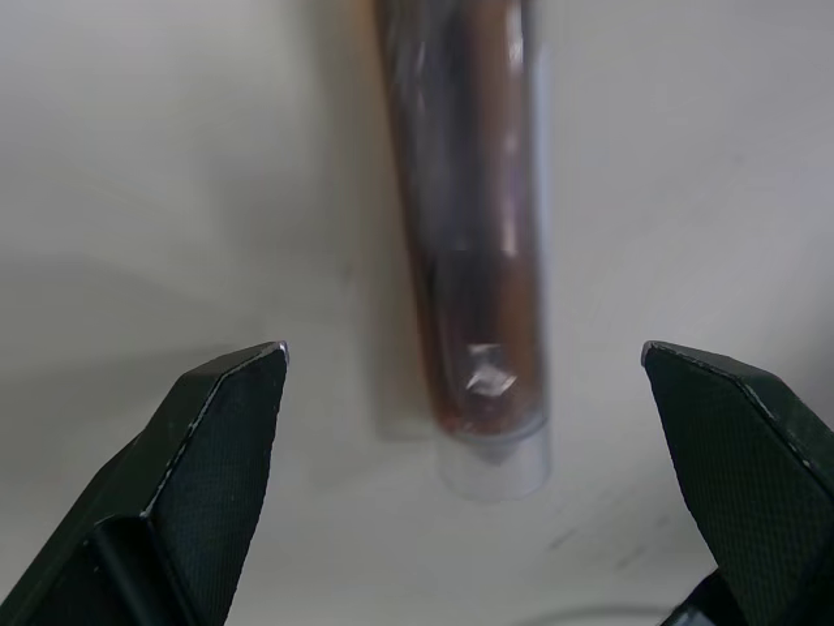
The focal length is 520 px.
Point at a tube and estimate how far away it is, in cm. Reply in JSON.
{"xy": [459, 55], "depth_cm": 8.9}
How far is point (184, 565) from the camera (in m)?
0.06
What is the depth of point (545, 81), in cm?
10.2
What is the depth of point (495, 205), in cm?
10.2
